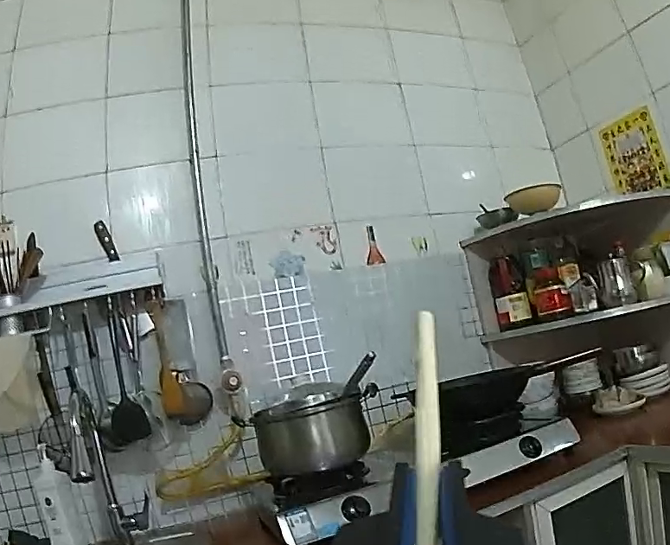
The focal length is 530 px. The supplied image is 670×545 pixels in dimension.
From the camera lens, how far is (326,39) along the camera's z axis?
1.757 metres

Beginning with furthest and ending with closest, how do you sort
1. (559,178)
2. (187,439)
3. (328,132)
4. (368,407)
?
(559,178) → (328,132) → (368,407) → (187,439)

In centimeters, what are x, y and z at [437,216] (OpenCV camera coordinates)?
(33.5, -18.7, 173.0)

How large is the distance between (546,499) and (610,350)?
0.844 metres

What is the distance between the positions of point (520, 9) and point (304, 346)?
1682mm

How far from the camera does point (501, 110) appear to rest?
1937mm

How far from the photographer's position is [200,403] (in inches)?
51.79

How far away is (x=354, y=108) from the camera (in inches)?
67.89

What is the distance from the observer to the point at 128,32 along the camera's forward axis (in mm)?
1532

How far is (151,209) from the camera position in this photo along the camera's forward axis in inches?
56.79

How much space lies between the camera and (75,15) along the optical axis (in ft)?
4.874

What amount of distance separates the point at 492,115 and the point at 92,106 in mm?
1411

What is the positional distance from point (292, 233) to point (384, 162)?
0.404m

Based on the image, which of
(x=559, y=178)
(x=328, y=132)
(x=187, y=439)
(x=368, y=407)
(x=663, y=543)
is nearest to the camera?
(x=663, y=543)

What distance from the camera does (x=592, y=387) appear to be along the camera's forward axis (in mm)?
1541

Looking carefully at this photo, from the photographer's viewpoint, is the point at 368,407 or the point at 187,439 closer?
the point at 187,439

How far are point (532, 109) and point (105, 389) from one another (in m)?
1.836

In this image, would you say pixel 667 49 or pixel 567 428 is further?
pixel 667 49

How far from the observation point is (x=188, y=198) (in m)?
1.482

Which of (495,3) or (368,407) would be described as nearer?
(368,407)

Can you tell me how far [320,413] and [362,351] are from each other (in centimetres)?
50.9

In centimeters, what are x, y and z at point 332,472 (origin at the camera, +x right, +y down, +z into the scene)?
(-1.4, 42.9, 109.5)

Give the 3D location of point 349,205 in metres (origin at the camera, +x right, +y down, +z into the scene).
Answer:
(0.043, -0.206, 1.636)
